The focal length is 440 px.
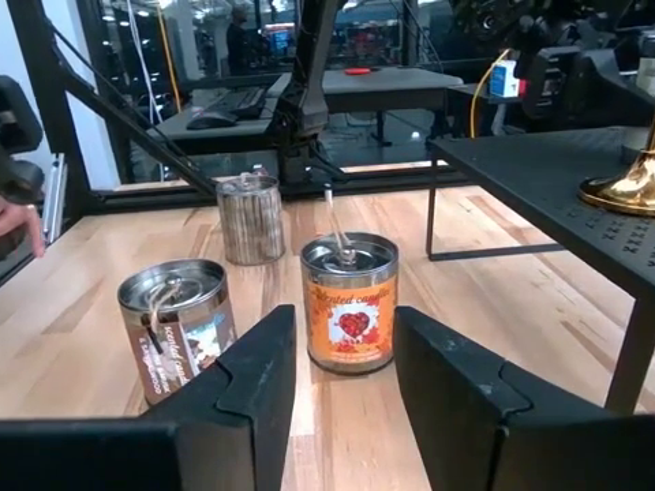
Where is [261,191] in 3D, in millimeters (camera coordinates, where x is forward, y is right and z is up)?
(513, -78, 63)

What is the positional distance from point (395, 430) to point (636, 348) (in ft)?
0.521

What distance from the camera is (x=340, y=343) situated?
0.343m

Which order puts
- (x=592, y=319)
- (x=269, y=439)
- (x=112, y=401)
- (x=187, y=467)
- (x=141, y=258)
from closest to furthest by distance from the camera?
(x=187, y=467) < (x=269, y=439) < (x=112, y=401) < (x=592, y=319) < (x=141, y=258)

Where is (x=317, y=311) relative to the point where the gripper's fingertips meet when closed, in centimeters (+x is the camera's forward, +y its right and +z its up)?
(23.2, -1.3, -3.2)

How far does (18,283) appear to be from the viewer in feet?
1.745

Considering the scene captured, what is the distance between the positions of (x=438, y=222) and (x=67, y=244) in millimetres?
551

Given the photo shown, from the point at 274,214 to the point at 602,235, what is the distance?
1.216ft

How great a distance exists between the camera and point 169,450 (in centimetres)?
3.5

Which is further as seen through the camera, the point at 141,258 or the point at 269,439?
the point at 141,258

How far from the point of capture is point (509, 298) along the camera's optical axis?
453mm

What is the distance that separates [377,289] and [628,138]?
0.234 metres

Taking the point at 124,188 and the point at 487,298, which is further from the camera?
the point at 124,188

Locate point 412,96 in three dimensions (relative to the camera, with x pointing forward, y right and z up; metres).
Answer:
(1.180, 0.223, 0.394)

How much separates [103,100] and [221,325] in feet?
1.868

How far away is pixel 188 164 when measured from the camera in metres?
0.787

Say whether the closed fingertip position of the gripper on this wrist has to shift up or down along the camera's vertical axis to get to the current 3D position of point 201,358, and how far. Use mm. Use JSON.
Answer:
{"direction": "down", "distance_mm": 58}

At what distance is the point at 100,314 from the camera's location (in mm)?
455

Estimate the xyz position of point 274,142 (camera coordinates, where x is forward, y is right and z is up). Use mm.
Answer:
(714, -86, 167)

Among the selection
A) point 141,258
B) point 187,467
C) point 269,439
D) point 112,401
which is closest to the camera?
point 187,467

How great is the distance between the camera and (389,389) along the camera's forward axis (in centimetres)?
33.8

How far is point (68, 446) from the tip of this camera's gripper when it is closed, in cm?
7.9

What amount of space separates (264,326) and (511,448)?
50mm

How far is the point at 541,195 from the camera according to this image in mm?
297

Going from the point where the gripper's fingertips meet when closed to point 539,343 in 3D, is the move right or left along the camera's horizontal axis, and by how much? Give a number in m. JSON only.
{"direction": "right", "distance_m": 0.175}

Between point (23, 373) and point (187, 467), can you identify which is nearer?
point (187, 467)

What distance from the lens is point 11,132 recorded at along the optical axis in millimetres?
320
